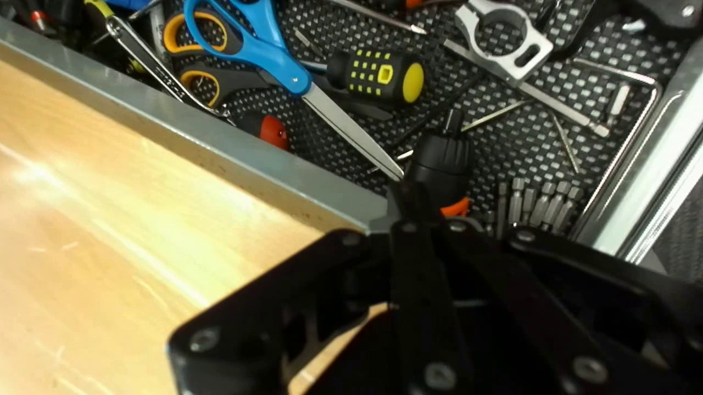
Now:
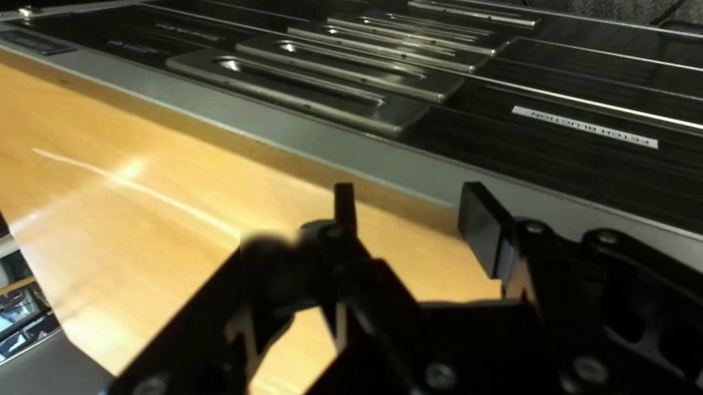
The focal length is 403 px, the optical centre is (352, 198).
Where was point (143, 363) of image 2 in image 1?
on the gripper
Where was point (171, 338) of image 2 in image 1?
on the gripper
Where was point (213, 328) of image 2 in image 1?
on the gripper
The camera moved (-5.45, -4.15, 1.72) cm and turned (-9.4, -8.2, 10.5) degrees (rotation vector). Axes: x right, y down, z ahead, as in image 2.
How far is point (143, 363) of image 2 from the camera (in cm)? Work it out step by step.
Match in image 1: it moves with the camera, so can't triangulate
Depth ≈ 7.7 cm
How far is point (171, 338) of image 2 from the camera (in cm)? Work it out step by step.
Match in image 1: it moves with the camera, so can't triangulate
Depth ≈ 8.3 cm
